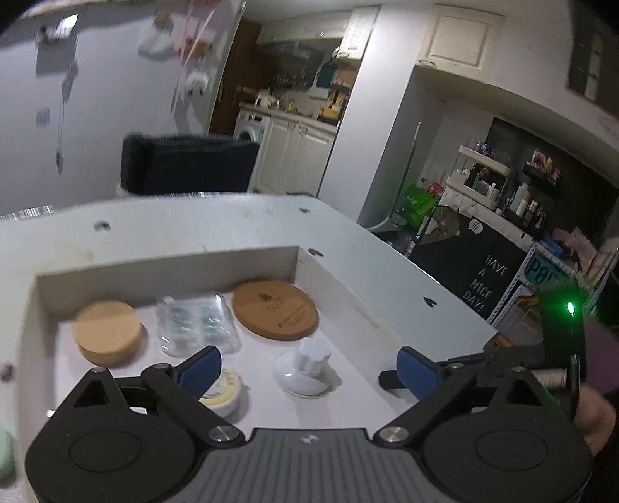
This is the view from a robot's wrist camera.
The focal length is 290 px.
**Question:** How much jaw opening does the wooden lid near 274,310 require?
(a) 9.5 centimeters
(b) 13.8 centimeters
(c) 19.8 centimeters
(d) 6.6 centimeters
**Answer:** a

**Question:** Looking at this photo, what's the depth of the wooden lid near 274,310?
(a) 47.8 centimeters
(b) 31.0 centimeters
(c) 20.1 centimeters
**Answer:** b

